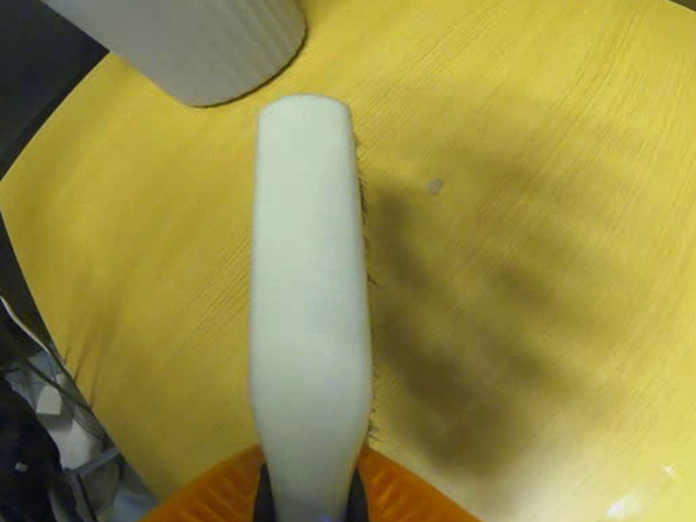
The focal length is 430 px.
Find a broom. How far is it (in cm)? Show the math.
Location: (310, 313)
Opposite edges: (254, 419), (368, 421)
Span in the image = √((368 - 254)² + (421 - 419)²) = 114 px
Physical span ≈ 2.7 cm
Depth = focal length · physical span / span in the image = 430 · 2.7 / 114 = 10.2 cm
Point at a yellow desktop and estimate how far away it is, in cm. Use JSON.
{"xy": [587, 246], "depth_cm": 18.8}
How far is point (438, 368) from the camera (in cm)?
20.4
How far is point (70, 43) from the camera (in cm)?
59.2
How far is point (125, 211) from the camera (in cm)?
33.2
